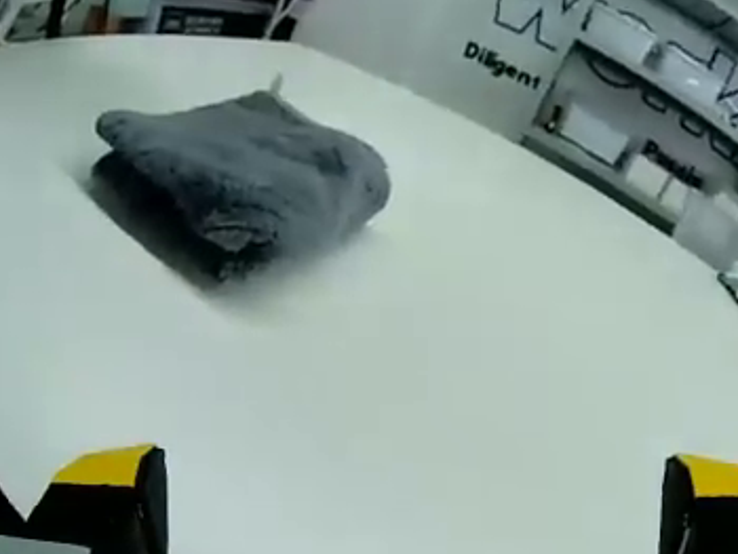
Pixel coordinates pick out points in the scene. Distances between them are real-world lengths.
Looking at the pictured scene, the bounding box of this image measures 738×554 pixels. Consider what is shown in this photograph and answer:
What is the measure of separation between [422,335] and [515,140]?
2.60 metres

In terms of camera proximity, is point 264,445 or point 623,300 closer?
point 264,445

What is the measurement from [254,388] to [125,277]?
0.10 metres

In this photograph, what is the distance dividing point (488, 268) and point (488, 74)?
249.9cm

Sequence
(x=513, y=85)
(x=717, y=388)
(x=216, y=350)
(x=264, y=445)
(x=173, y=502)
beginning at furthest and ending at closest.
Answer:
1. (x=513, y=85)
2. (x=717, y=388)
3. (x=216, y=350)
4. (x=264, y=445)
5. (x=173, y=502)

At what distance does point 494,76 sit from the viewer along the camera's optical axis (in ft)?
8.15

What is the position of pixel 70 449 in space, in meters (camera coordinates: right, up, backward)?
(-0.125, -0.073, -0.145)

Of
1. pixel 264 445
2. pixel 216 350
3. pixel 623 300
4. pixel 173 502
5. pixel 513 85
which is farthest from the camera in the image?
pixel 513 85

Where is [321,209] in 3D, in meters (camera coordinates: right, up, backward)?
(-0.031, 0.043, -0.286)

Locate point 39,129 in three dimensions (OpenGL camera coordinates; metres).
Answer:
(-0.317, 0.133, -0.321)

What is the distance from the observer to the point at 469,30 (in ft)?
7.93

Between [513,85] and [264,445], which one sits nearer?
[264,445]

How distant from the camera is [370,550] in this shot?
0.16 m

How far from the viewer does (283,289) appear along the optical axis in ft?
0.93

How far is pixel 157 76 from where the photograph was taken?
538 mm

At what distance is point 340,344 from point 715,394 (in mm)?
434

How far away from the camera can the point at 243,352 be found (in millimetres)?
230

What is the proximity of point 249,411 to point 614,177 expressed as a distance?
2363 mm

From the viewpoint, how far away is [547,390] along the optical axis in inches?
11.56

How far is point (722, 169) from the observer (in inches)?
82.33

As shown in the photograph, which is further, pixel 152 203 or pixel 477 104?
pixel 477 104

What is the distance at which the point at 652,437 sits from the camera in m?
0.29

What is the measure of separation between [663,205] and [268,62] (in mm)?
2169
